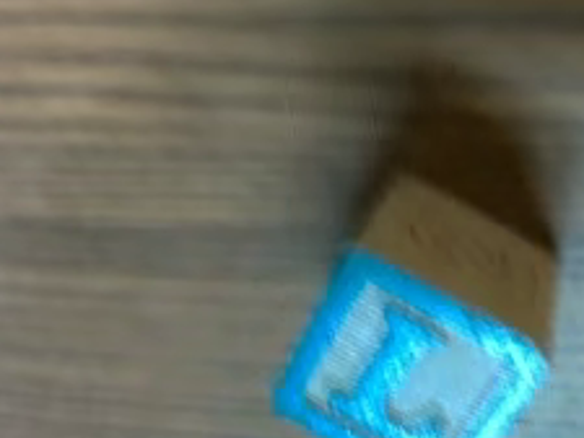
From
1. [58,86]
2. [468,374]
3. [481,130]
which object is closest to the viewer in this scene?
[468,374]

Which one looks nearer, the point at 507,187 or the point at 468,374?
the point at 468,374

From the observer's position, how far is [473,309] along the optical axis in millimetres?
106

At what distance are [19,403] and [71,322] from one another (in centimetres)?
2.4

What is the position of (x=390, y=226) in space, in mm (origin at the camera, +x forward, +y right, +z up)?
(117, 14, -1)

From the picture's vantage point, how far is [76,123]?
151 millimetres

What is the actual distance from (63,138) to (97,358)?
0.142 feet

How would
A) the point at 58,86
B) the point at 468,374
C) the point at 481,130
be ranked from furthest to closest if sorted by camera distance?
1. the point at 58,86
2. the point at 481,130
3. the point at 468,374

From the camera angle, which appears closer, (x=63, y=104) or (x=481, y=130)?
(x=481, y=130)

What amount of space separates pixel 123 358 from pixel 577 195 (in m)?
0.090

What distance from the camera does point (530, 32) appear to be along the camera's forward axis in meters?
0.119

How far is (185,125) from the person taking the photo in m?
0.144

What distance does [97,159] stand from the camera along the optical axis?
0.152m

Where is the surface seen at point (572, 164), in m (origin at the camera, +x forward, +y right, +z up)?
(0.124, 0.043, 0.008)

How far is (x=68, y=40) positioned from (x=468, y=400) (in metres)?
0.087

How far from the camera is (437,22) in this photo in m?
0.123

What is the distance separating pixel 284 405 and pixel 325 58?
0.052 m

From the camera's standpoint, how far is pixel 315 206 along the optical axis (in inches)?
5.55

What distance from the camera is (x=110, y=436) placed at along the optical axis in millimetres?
175

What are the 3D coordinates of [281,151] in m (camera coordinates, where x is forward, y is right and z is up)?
(0.139, -0.001, 0.011)

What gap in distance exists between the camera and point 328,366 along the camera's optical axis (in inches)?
4.46

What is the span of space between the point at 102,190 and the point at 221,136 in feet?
0.084

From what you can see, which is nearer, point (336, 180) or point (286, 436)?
point (336, 180)
